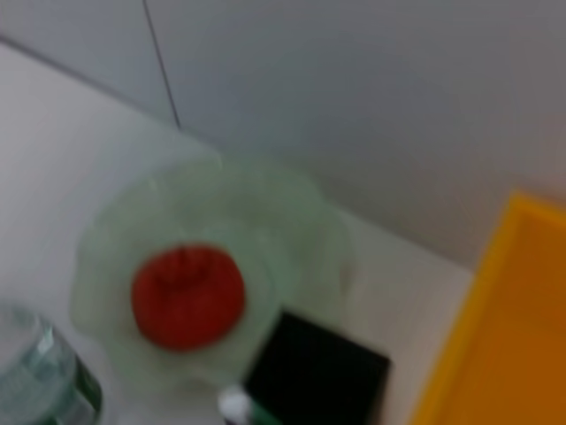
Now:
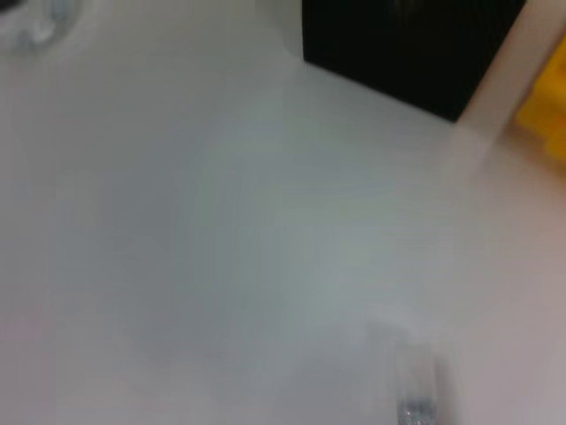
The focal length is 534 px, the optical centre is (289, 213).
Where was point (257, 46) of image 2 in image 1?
out of view
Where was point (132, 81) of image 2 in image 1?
out of view
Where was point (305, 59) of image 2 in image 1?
out of view
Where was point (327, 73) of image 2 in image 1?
out of view
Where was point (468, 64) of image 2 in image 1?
out of view
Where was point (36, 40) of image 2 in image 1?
out of view
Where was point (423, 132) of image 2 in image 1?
out of view
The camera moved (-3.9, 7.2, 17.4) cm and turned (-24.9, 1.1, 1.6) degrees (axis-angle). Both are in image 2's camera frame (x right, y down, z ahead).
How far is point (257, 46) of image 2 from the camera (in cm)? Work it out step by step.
In image 1: out of view, so can't triangulate
Estimated depth ≈ 23.9 cm
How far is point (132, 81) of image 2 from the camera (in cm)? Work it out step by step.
In image 1: out of view, so can't triangulate
Estimated depth ≈ 23.8 cm
